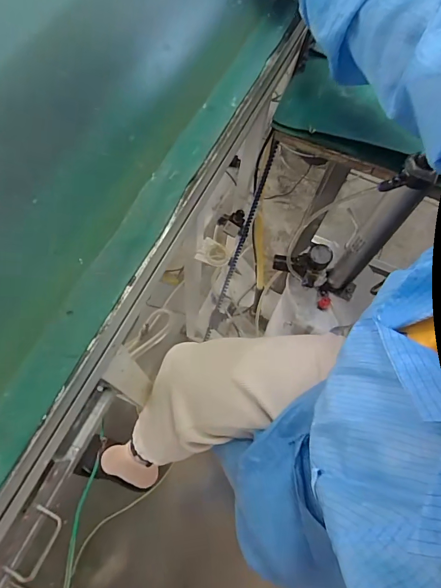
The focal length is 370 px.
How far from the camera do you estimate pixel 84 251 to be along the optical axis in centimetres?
36.2

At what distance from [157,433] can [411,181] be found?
51.9 cm

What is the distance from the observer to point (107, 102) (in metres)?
0.443

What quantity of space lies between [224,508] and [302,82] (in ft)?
3.719

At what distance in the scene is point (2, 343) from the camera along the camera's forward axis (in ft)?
1.046

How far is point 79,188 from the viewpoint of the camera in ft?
1.272

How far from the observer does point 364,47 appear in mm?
424

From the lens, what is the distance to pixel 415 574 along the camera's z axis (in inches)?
6.25

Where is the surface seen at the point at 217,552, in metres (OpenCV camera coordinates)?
(-0.008, 0.738, 1.043)

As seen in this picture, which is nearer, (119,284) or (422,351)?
(422,351)

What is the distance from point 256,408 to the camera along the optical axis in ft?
1.652

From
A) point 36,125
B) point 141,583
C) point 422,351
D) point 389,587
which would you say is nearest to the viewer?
point 389,587

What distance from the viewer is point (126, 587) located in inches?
36.05

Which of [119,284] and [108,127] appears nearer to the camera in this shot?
[119,284]

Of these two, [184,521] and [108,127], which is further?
[184,521]

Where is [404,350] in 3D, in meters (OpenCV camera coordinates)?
(0.124, 0.038, 0.246)

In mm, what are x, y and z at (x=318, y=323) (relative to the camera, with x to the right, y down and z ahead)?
(186, 57, 693)

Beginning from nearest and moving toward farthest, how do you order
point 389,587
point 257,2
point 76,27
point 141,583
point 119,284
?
point 389,587
point 119,284
point 76,27
point 257,2
point 141,583

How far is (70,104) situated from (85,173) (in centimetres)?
11.0

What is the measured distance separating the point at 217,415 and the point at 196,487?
76.0cm

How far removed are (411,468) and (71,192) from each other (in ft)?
1.248

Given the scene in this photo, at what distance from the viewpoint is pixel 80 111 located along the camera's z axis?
17.15 inches

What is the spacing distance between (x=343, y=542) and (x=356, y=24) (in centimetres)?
49.7
